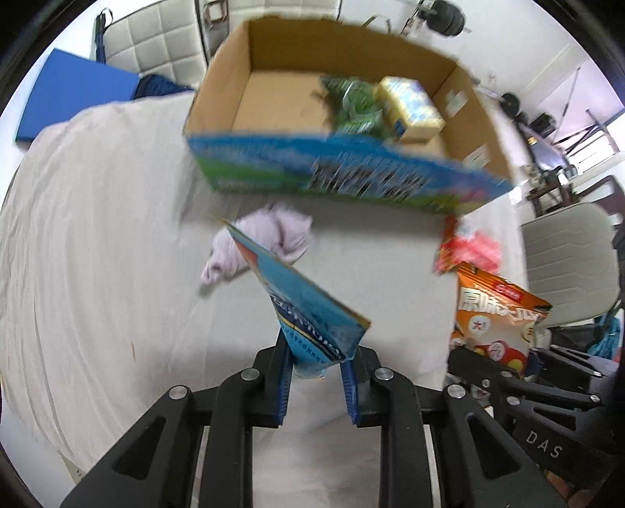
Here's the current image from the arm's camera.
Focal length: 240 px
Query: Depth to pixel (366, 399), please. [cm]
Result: 6.6 cm
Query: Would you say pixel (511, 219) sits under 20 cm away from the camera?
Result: no
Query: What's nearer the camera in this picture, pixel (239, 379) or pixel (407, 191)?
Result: pixel (239, 379)
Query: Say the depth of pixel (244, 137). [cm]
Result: 15.6 cm
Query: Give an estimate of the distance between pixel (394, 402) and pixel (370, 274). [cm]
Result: 20.9 cm
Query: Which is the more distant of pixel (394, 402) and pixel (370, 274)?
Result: pixel (370, 274)
